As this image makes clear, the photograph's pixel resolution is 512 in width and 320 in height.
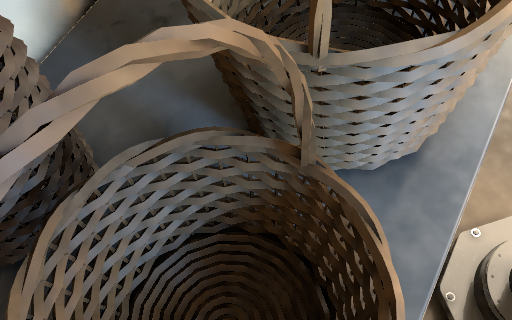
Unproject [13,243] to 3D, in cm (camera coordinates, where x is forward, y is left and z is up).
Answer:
(42.0, 20.8, -7.2)

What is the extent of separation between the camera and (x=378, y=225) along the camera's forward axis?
1.054 feet

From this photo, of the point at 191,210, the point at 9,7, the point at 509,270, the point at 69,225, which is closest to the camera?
the point at 69,225

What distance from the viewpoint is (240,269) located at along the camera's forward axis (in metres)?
0.43

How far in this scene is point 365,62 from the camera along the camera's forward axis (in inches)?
11.39

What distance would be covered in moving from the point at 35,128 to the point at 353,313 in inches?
11.39

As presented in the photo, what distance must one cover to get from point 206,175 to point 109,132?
0.17 meters

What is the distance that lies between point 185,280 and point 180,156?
12.0 centimetres

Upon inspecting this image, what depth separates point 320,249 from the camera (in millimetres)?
399

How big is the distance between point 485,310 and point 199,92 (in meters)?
1.13

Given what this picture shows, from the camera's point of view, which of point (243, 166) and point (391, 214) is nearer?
point (243, 166)

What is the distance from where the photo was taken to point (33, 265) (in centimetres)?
33.2

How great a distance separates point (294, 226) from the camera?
421mm

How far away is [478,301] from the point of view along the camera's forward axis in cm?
134.3

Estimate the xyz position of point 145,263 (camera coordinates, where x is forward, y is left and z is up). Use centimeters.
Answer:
(44.2, 10.0, -9.3)

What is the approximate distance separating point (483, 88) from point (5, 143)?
1.587 feet

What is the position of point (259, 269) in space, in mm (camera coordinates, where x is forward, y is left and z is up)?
(432, -3, -97)

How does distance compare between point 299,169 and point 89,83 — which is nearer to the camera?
point 89,83

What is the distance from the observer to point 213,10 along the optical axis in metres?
0.32

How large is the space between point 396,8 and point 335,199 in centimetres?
29.7

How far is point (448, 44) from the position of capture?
28.3 centimetres

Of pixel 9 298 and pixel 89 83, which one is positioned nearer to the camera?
pixel 89 83

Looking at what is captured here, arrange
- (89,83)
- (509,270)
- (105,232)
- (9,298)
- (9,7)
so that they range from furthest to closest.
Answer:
(509,270)
(9,7)
(105,232)
(9,298)
(89,83)
